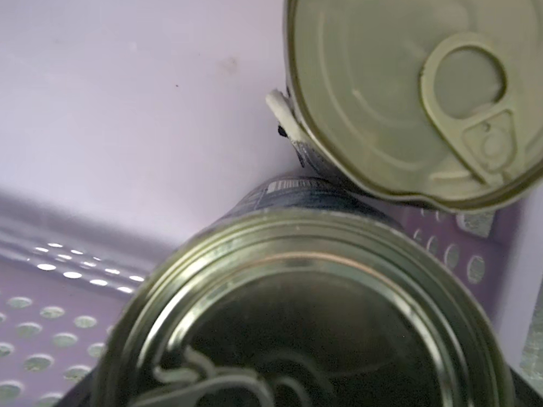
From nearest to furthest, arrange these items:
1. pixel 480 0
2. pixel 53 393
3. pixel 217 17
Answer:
pixel 480 0
pixel 53 393
pixel 217 17

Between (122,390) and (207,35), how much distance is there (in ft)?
0.500

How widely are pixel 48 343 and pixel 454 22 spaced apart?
172 millimetres

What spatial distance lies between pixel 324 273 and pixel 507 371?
0.139 feet

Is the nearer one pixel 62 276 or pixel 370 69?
pixel 370 69

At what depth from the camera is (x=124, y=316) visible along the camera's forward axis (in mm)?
80

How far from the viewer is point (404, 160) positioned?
0.269ft

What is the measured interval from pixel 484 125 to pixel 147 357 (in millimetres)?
87

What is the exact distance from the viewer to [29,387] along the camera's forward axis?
0.428 feet

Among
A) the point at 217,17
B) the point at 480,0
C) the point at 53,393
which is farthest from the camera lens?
the point at 217,17

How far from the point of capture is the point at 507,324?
10.9cm

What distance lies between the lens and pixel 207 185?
187mm

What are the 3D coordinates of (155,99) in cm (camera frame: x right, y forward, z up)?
(-5.7, 18.3, 4.9)

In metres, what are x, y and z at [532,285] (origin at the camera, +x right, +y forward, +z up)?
(0.079, 0.108, -0.023)

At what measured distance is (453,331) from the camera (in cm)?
7.7

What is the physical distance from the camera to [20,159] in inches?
7.37

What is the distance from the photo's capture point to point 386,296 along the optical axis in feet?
0.258

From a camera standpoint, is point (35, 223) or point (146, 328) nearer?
point (146, 328)

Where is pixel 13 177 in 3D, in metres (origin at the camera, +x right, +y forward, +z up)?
(-0.126, 0.188, 0.013)

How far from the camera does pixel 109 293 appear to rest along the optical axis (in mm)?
191

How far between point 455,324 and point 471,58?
0.055 m

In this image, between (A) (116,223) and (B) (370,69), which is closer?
(B) (370,69)

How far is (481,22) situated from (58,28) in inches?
7.44
